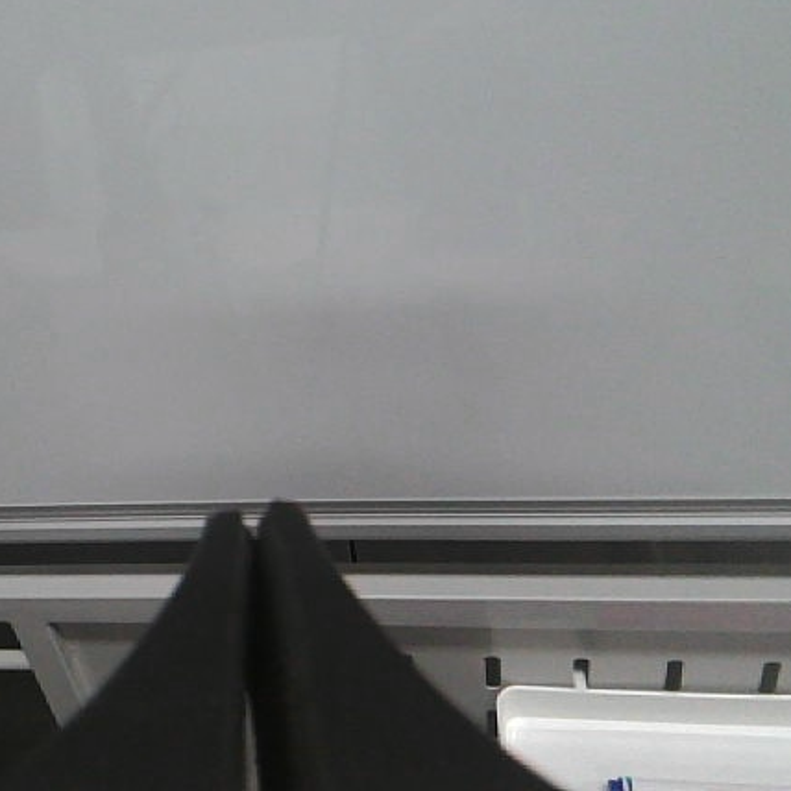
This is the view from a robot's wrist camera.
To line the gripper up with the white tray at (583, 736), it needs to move 147 millimeters to the right.
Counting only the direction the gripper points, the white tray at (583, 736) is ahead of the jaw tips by 221 millimeters.
